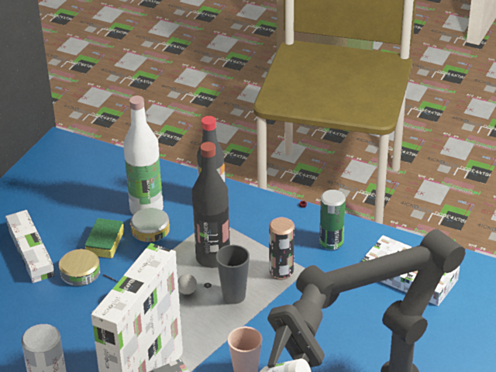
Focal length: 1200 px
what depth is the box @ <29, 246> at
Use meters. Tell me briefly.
The camera sees the box @ <29, 246> at a depth of 2.6 m.

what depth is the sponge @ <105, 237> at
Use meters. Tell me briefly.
The camera sees the sponge @ <105, 237> at a depth of 2.6 m.

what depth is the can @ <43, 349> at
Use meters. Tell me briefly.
The camera sees the can @ <43, 349> at a depth of 2.3 m.

